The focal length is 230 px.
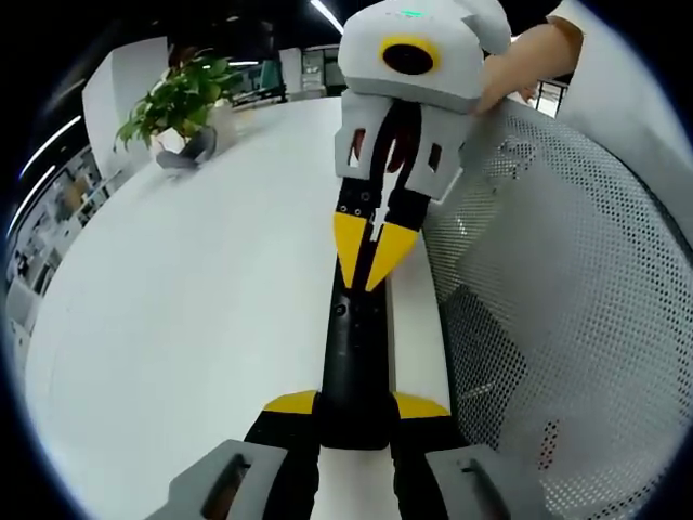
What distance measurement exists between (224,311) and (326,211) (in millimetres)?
150

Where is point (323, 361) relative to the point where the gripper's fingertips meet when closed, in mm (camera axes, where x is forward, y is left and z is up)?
(19, 21, -3)

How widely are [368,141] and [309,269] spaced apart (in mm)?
115

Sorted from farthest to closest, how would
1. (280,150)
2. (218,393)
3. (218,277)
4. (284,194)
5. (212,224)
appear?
1. (280,150)
2. (284,194)
3. (212,224)
4. (218,277)
5. (218,393)

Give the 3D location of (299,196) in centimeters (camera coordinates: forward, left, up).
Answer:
(27.0, 7.5, 10.5)

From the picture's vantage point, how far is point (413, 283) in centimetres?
18.2

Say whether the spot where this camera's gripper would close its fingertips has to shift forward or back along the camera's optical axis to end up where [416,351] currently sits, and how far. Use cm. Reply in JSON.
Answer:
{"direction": "forward", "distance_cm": 2.2}

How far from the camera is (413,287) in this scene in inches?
7.06

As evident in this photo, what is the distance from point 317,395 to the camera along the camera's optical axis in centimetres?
10.8

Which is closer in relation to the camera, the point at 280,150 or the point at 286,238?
the point at 286,238

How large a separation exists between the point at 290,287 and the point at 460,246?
0.552 ft

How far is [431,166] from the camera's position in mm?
126

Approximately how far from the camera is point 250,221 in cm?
24.1

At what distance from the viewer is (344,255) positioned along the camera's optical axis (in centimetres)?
14.6

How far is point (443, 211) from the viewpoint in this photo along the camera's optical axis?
23.6cm

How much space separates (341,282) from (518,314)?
147 millimetres

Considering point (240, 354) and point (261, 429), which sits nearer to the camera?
point (261, 429)

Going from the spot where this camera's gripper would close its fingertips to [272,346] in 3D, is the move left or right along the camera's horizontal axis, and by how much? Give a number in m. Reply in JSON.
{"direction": "left", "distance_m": 0.059}

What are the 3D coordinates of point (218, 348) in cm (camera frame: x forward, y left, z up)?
(14.5, 10.7, -5.2)

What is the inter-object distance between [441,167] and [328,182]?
0.205 m

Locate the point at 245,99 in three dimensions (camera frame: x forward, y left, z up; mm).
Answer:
(1735, 1283, 2040)

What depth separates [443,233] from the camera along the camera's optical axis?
0.235 m

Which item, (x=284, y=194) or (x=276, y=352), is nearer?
(x=276, y=352)

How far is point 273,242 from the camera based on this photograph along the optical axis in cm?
21.7

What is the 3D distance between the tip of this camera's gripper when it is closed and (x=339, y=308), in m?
0.045

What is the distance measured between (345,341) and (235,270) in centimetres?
13.1

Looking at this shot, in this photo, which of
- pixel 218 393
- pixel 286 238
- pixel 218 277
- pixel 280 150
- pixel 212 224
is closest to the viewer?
pixel 218 393
